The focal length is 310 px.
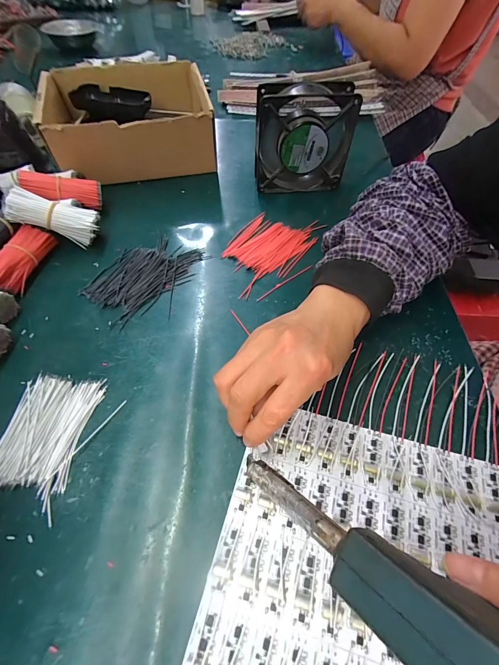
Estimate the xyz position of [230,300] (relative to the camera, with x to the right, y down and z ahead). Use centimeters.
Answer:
(-2.1, -3.6, 34.0)

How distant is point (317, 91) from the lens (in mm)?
359

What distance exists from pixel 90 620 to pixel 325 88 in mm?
536

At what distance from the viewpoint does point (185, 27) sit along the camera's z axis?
1177 millimetres

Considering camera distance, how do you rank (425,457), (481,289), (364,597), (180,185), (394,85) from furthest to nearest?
(394,85) → (481,289) → (180,185) → (425,457) → (364,597)

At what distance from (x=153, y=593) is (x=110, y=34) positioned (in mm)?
1749

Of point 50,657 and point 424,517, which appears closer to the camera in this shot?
point 50,657

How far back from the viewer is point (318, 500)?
9.03 inches

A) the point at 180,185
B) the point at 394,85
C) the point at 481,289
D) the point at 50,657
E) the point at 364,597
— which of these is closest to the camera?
the point at 364,597

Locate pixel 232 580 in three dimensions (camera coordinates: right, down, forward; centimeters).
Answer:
(-1.1, 16.2, 20.2)

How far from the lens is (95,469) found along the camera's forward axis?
241 millimetres

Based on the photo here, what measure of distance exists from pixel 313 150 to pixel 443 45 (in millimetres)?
640

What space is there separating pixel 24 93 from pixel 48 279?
35.7 centimetres

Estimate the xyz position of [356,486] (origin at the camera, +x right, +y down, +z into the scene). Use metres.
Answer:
(0.081, 0.117, 0.236)

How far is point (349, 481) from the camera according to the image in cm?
23.8

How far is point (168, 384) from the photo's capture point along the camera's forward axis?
28.3 centimetres

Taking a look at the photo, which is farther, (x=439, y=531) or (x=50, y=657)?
(x=439, y=531)

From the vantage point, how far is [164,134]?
1.327 ft

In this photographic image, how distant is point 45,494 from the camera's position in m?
0.227

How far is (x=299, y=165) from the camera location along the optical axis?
41.5 cm

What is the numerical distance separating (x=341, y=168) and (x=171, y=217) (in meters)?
0.243

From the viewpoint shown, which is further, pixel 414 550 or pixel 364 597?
pixel 414 550

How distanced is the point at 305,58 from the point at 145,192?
2.366 ft
